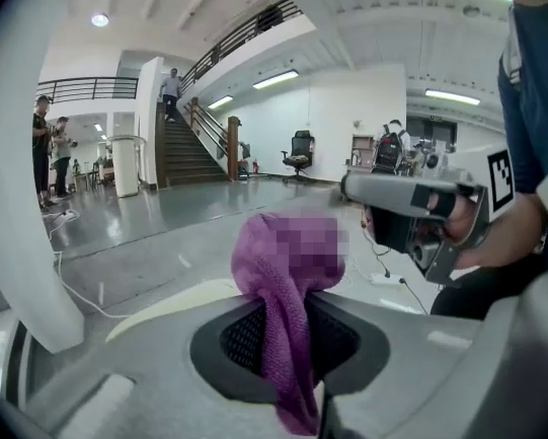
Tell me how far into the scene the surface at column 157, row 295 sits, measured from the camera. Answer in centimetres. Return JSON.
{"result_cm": 67.0}
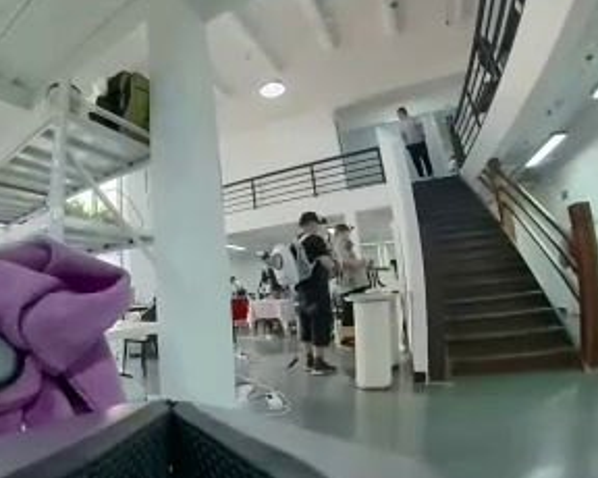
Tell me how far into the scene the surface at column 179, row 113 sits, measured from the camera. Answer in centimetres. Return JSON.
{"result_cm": 123.7}
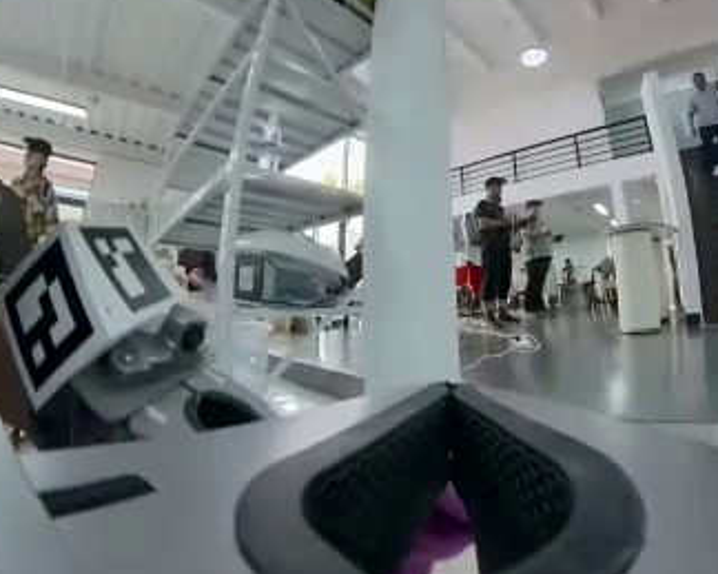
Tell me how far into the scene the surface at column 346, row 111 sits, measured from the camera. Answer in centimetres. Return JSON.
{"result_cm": 140.4}
